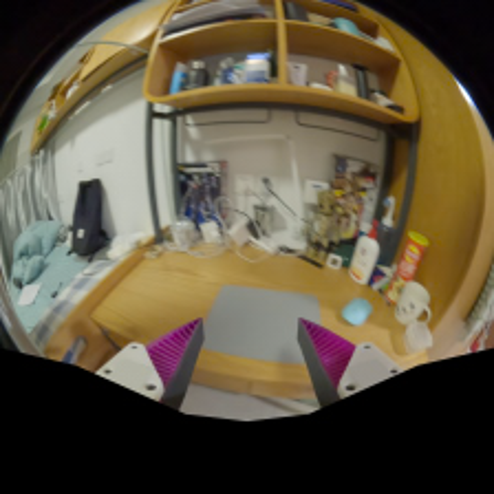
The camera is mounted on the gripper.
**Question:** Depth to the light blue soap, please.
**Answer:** Looks like 39.6 cm.

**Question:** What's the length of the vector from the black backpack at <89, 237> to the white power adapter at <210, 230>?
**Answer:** 81.4 cm or so.

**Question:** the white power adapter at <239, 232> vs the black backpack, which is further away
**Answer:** The black backpack, it's more distant.

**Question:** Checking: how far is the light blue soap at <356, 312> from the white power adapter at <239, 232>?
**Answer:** Somewhere around 47.2 cm.

